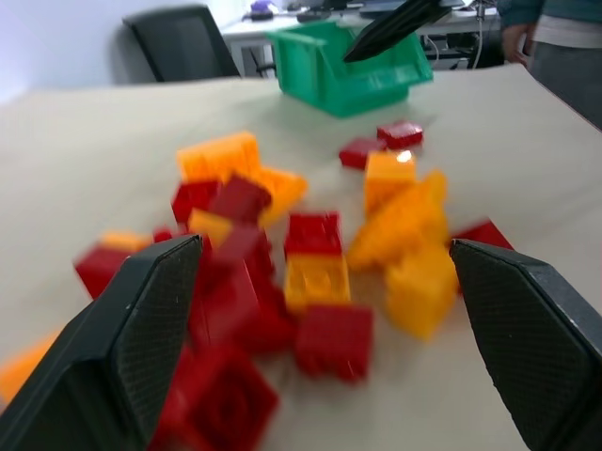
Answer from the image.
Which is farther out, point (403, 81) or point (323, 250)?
Point (403, 81)
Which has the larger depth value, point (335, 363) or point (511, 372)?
Point (335, 363)
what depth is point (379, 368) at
16.0 centimetres
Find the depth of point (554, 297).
6.6 centimetres
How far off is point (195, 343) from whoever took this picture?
15.6 centimetres
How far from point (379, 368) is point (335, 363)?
2.4 centimetres
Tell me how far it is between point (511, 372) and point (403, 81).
41.0 centimetres
